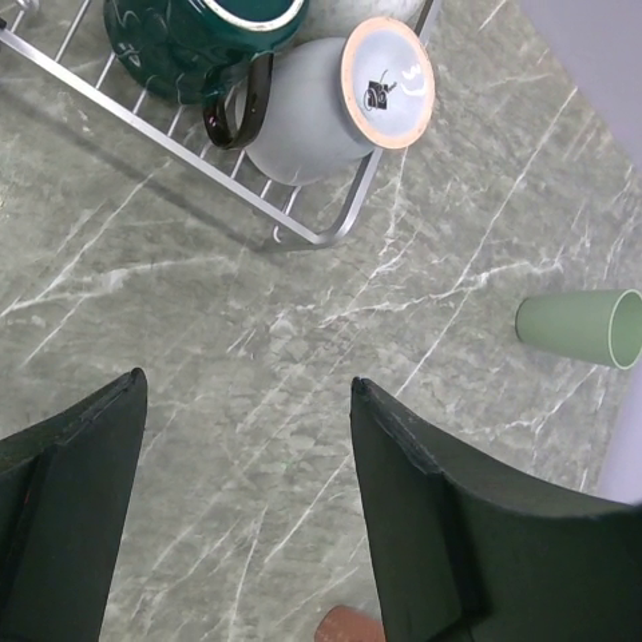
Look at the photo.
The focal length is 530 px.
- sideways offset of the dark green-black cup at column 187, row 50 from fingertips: Left: 3.5 cm.
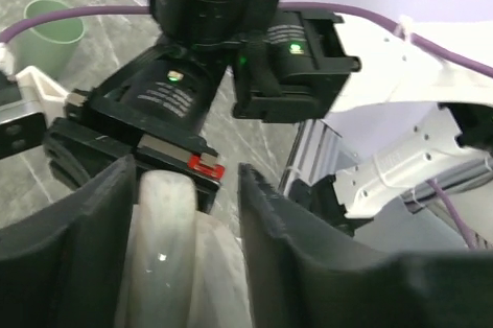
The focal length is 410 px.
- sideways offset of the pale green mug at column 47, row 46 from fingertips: Left: 19.6 cm.
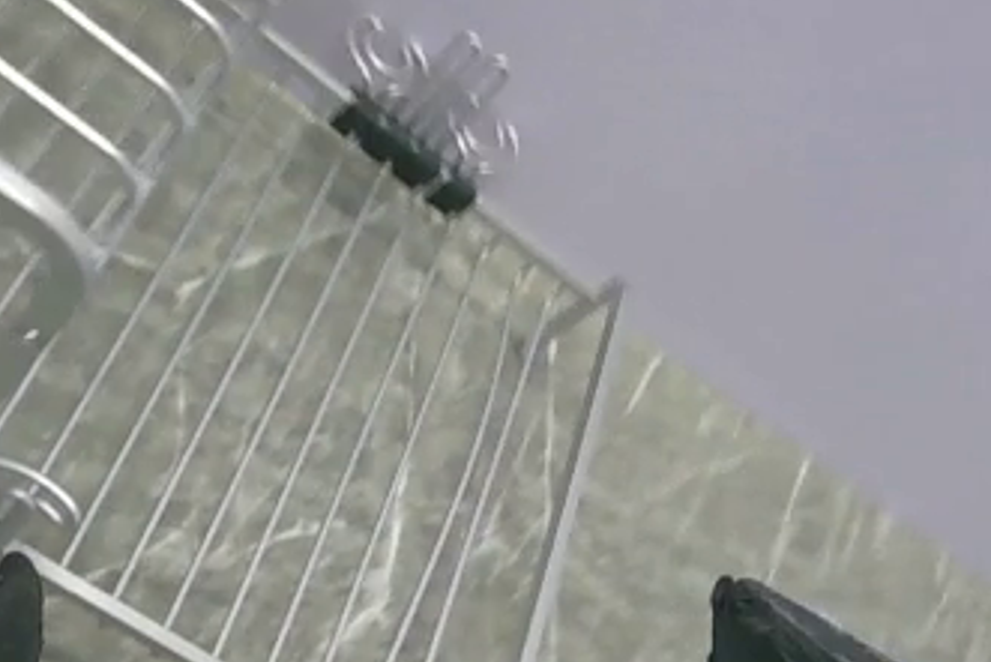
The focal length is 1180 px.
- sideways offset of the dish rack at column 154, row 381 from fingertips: Left: 12.1 cm.
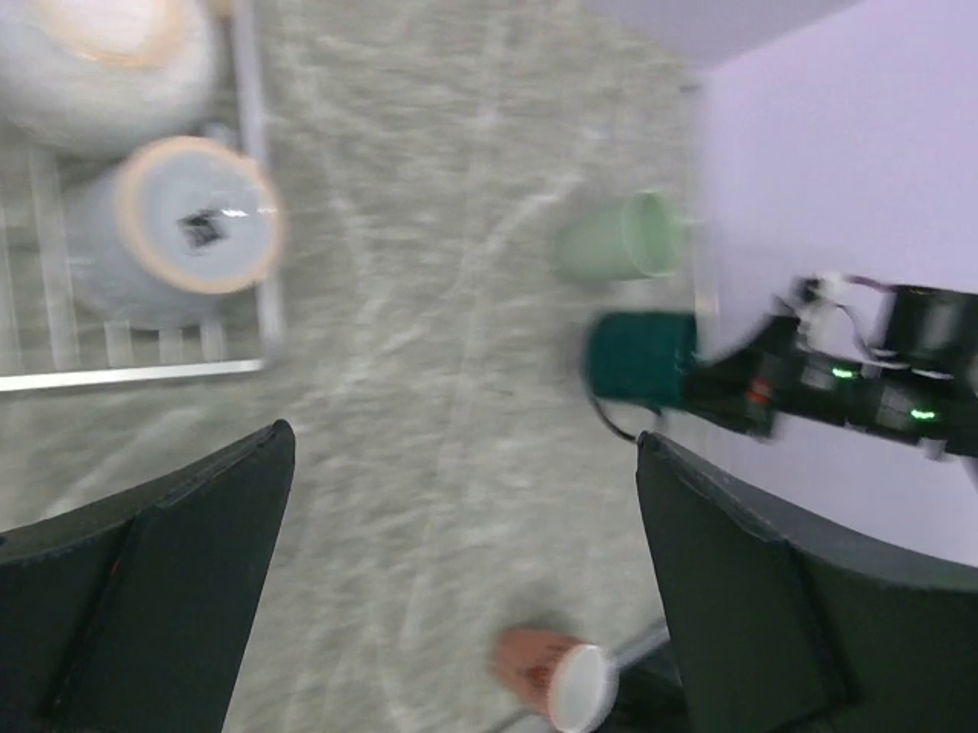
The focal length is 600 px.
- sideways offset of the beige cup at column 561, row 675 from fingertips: Right: 6.4 cm.
